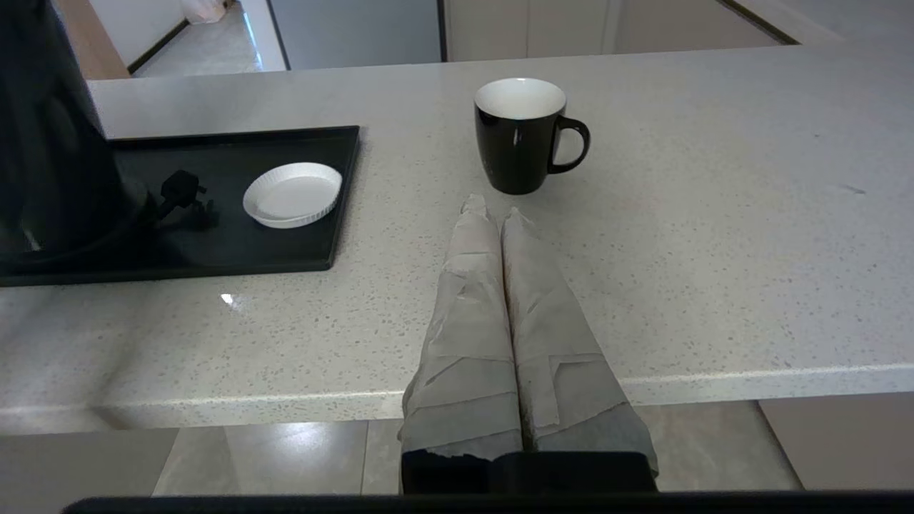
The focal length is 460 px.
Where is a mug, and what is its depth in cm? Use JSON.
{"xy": [525, 139], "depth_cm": 43.2}
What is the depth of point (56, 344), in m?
0.365
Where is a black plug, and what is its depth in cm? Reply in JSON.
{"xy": [182, 188], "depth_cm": 46.1}
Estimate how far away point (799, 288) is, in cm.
38.7
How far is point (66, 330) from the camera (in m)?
0.374
